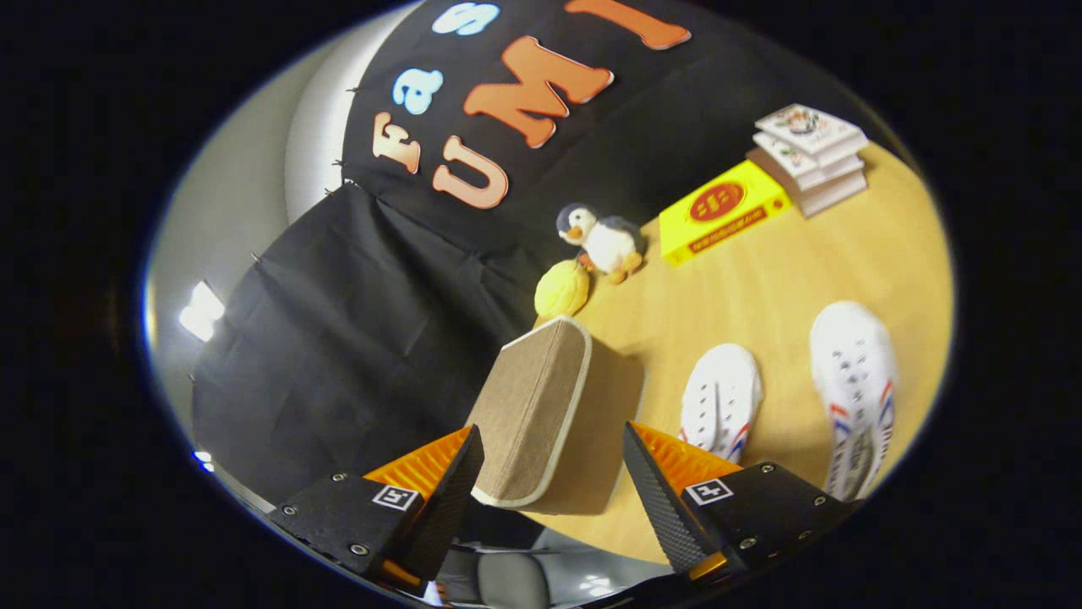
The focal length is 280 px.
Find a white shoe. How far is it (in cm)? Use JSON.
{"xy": [723, 394], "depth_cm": 22.9}
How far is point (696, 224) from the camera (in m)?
0.433
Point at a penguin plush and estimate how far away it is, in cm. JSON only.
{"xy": [610, 239], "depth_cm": 57.3}
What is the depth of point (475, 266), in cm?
115.7
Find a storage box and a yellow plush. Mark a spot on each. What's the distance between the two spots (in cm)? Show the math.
Storage box: pixel (561, 392), depth ≈ 29.8 cm
Yellow plush: pixel (561, 293), depth ≈ 66.5 cm
Offset across the image ≈ 16.1 cm
Depth offset = 66.5 - 29.8 = 36.7 cm
Total distance = √(offset across the image² + depth offset²) = √(16.1² + 36.7²) = 40.1 cm
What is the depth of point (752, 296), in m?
0.295
